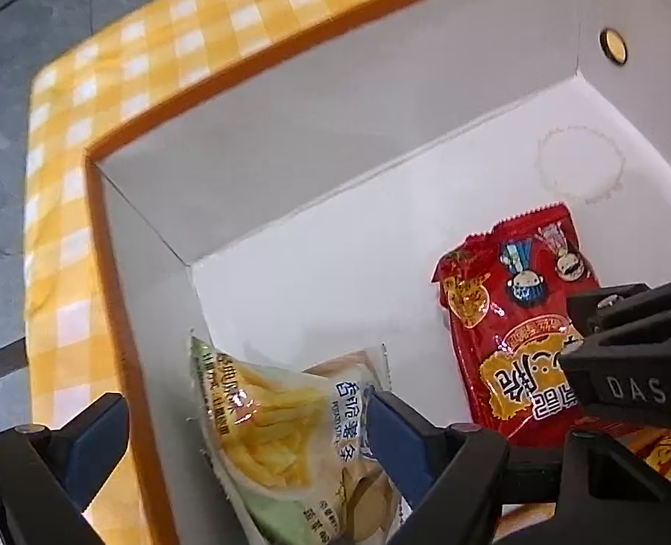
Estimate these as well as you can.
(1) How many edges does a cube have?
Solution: Twelve edges
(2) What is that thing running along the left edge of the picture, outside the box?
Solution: It's a yellow and white checked cloth.
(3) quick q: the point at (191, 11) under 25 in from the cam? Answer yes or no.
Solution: Yes
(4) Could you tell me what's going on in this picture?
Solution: Black gripper parts reach into a white-lined box holding colourful snack packets, with a yellow and white checked cloth beneath the box.
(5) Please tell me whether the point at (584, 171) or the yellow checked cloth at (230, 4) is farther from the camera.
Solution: the yellow checked cloth at (230, 4)
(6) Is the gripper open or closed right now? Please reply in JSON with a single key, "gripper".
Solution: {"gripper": "open"}
